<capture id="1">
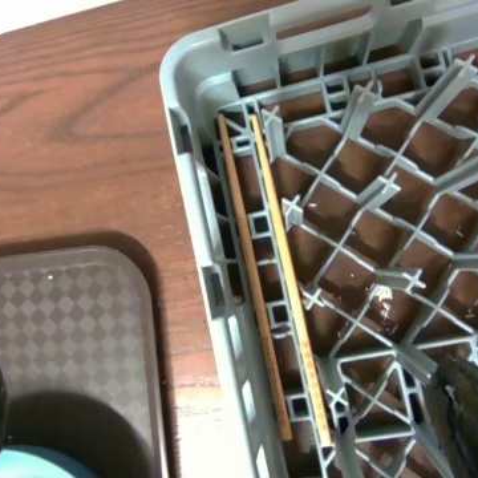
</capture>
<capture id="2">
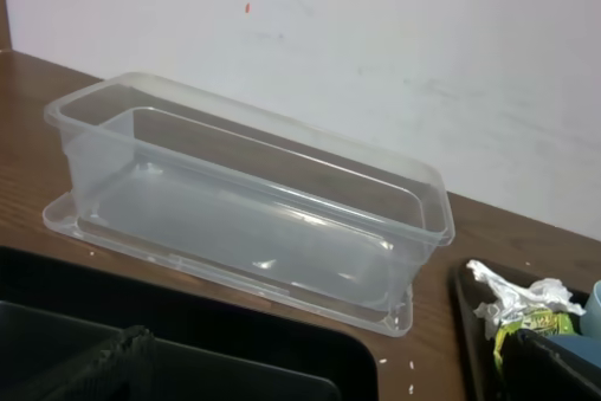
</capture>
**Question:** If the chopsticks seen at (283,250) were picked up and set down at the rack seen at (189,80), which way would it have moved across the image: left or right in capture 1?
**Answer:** left

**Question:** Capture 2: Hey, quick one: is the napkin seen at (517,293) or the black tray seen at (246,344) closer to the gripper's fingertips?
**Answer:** the black tray

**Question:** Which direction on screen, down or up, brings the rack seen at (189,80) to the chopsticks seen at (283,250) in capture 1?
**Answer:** down

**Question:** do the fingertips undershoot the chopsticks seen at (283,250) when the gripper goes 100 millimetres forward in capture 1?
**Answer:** yes

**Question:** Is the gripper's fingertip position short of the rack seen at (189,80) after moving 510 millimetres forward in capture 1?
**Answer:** no

